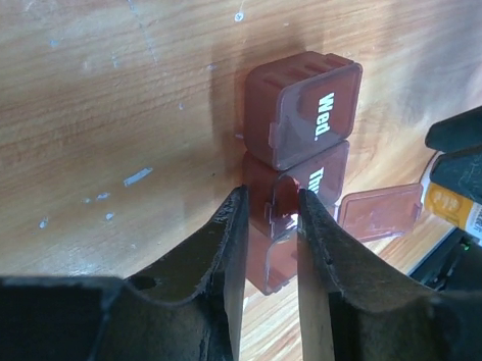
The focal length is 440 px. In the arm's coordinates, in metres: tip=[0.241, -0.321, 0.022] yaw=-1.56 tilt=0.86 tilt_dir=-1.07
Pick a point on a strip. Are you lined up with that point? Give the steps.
Strip: at (306, 107)
Spot straight below the gripper: (272, 198)
Error right in the image ≈ 0.005 m
Error up in the image ≈ 0.035 m
Image right, in the arm's axes = (cos(yaw), sin(yaw)) = (cos(-1.56), sin(-1.56)) = (0.011, -1.000)
Image up, in the arm's axes = (-sin(yaw), cos(yaw)) = (1.000, 0.011)
Move = error right × image right + error up × image up = 0.005 × (0.011, -1.000) + 0.035 × (1.000, 0.011) = (0.035, -0.005) m
New position = tip + move = (0.241, -0.321) + (0.035, -0.005) = (0.276, -0.326) m
Distance to move = √(0.035² + (-0.005)²) = 0.035 m
Lined up (within 0.02 m)? 0.035 ≥ 0.02, so no
